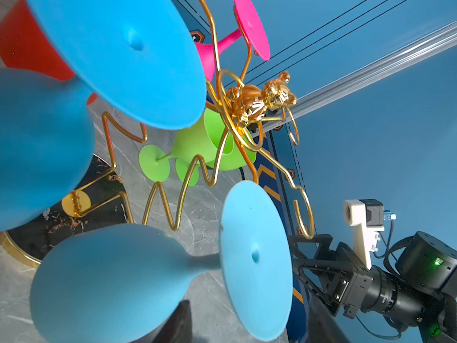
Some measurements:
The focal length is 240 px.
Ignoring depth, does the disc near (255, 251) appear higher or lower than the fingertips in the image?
Higher.
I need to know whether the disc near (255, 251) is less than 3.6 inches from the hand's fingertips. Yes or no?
Yes.
